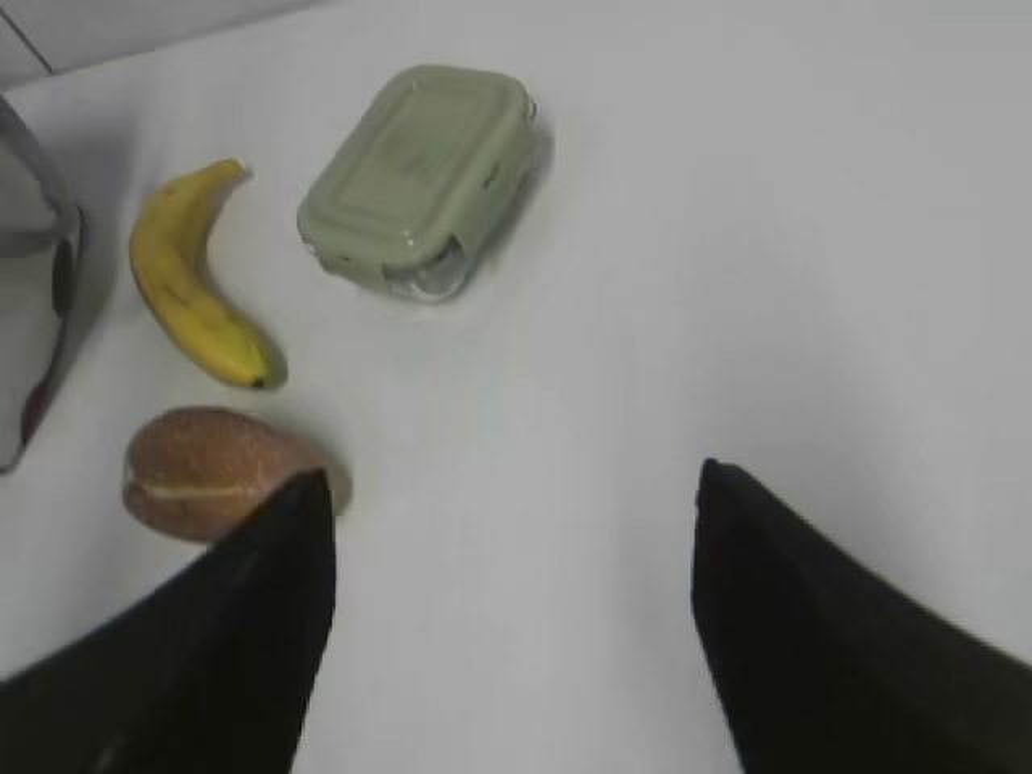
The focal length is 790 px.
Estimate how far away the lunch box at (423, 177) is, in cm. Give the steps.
Real size ~ 14.8 cm
Endpoints: (357, 283), (490, 71)
Apparent size = sqrt((490 - 357)**2 + (283 - 71)**2) = 250 px
Distance = focal length * real size / apparent size = 790 * 14.8 / 250 = 46.8 cm
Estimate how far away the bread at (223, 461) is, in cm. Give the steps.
Real size ~ 8.3 cm
Endpoints: (125, 507), (288, 432)
Apparent size = sqrt((288 - 125)**2 + (507 - 432)**2) = 179 px
Distance = focal length * real size / apparent size = 790 * 8.3 / 179 = 36.6 cm
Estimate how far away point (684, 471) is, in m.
0.363
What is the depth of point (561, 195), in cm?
47.7
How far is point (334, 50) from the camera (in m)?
0.623
